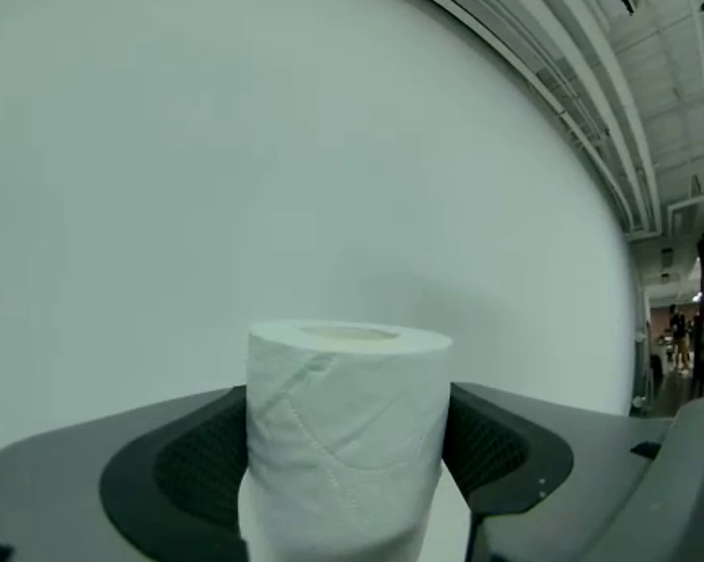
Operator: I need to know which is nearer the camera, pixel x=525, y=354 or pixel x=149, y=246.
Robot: pixel x=149, y=246
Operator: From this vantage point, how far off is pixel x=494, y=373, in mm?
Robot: roughly 504 millimeters
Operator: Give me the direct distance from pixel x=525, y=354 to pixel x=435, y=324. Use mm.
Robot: roughly 365 millimeters
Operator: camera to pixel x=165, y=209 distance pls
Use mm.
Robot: roughly 263 millimeters
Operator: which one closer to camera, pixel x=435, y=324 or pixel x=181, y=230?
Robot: pixel x=181, y=230
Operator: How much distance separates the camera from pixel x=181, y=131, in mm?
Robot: roughly 276 millimeters
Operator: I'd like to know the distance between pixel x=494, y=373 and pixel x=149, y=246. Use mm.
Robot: roughly 680 millimeters
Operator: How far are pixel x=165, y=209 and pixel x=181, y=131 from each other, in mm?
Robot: roughly 125 millimeters
